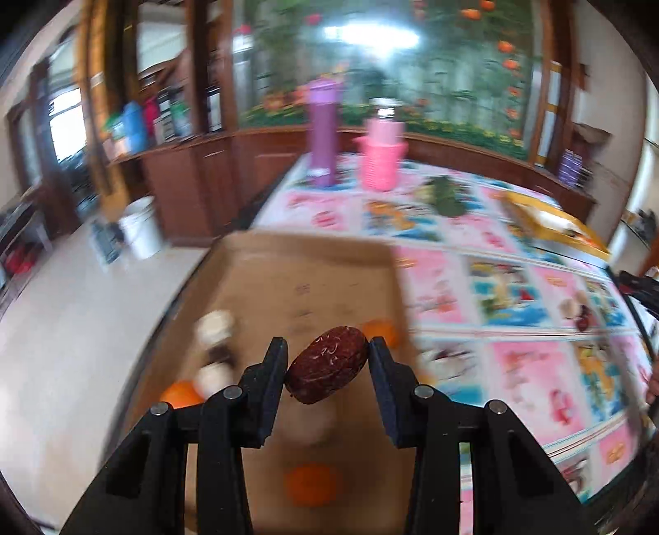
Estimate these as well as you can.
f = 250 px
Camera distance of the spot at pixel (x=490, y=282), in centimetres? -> 29.4 cm
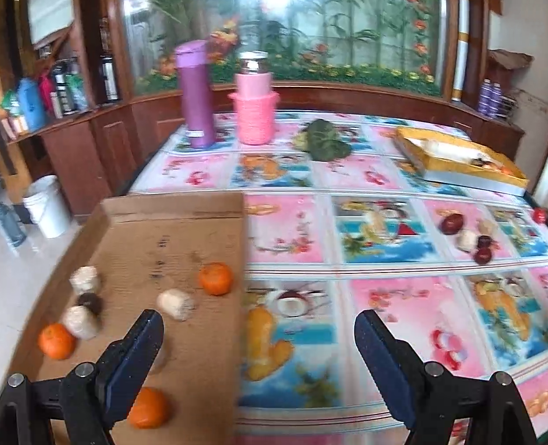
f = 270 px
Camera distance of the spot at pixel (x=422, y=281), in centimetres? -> 25.8 cm
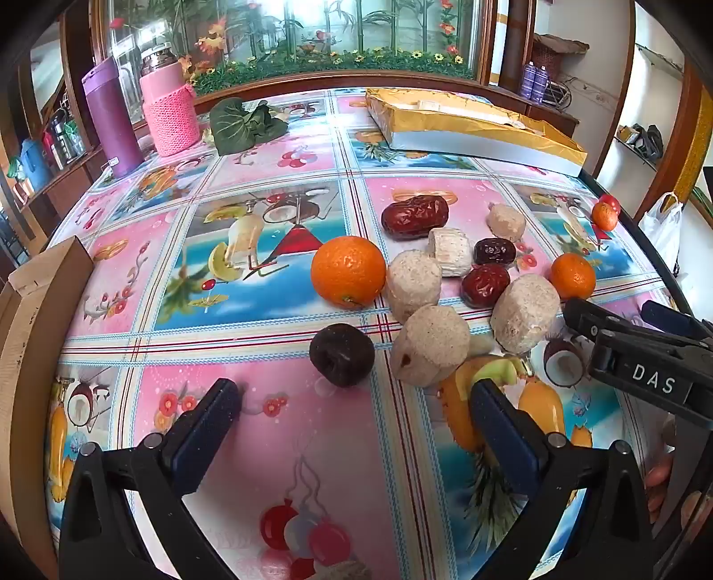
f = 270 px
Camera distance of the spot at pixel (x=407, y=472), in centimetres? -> 9.3 cm
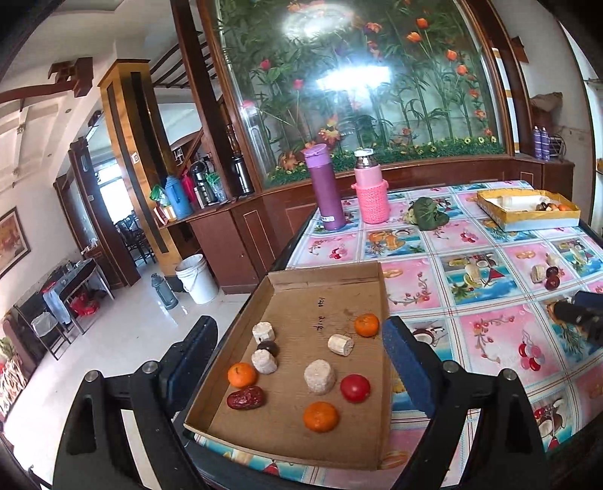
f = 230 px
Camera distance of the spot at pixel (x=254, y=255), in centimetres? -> 170.4 cm
